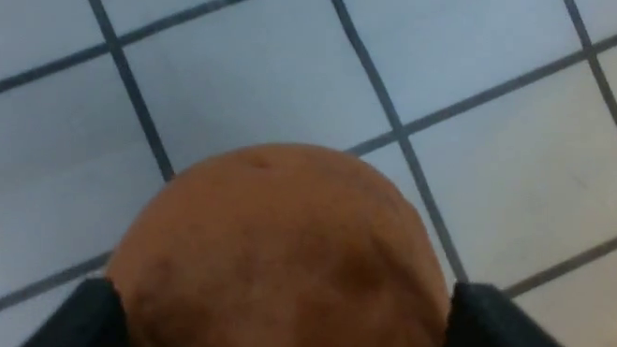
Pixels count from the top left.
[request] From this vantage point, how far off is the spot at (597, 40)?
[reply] 190 mm
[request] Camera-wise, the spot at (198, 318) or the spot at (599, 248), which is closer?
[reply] The spot at (198, 318)
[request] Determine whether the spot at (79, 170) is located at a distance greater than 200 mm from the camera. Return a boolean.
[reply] False
